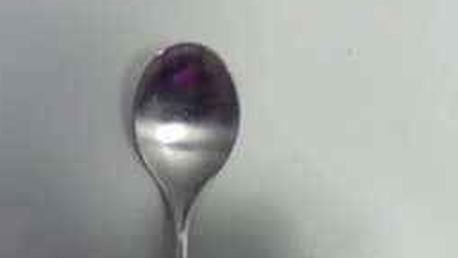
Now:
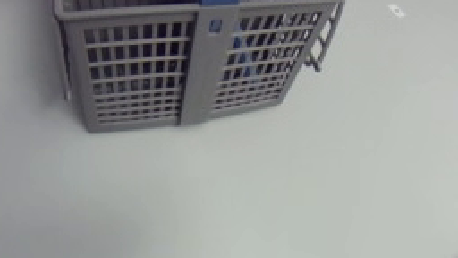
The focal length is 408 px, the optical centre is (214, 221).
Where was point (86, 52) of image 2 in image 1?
out of view
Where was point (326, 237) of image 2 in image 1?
out of view
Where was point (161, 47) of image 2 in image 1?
out of view
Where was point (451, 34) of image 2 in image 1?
out of view
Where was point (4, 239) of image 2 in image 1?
out of view
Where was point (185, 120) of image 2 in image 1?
out of view
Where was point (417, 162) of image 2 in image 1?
out of view
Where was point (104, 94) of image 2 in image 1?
out of view
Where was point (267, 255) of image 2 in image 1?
out of view
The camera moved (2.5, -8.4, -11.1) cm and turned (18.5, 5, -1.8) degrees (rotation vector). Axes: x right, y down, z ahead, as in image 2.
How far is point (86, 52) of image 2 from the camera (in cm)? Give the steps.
Same point in image 1: out of view, so can't triangulate
Depth by eye ≈ 18.5 cm
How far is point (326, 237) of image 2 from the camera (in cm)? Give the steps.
Same point in image 1: out of view, so can't triangulate
Depth by eye ≈ 27.1 cm
